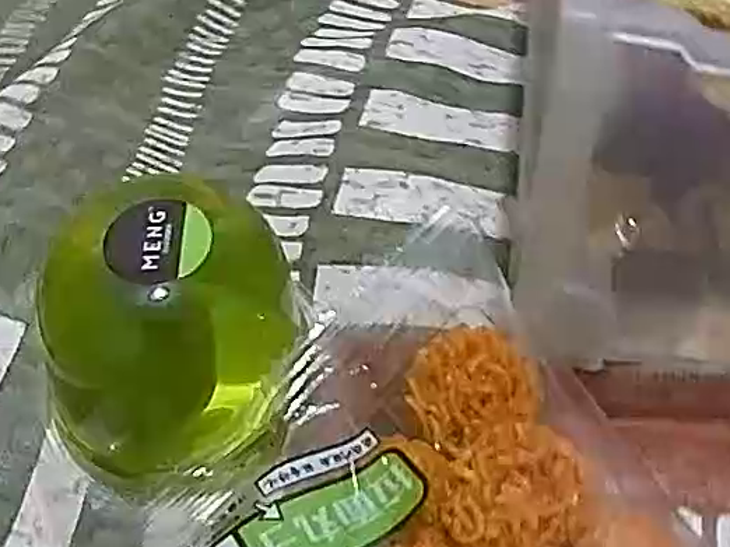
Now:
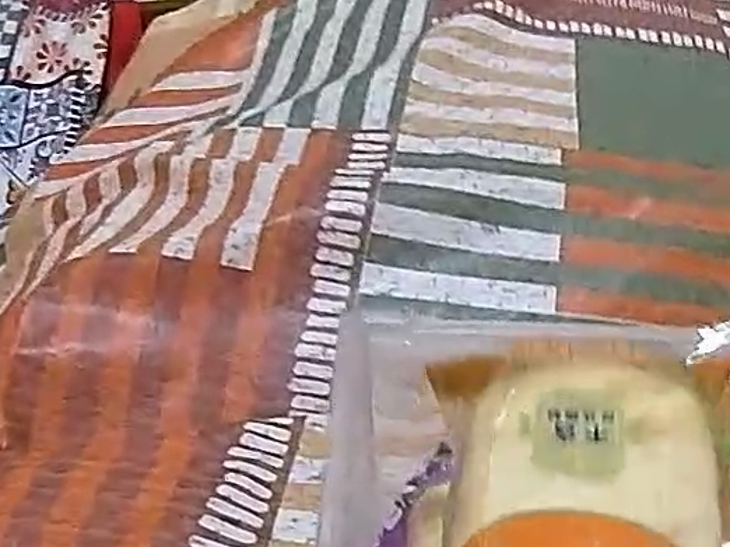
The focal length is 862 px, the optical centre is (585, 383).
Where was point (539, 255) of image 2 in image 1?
out of view
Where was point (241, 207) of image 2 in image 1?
out of view
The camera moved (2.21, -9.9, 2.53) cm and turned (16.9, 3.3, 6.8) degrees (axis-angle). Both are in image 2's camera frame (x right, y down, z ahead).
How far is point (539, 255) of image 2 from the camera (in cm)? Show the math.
In image 1: out of view, so can't triangulate
Estimated depth ≈ 34.0 cm
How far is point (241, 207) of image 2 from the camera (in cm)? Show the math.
In image 1: out of view, so can't triangulate
Estimated depth ≈ 32.0 cm
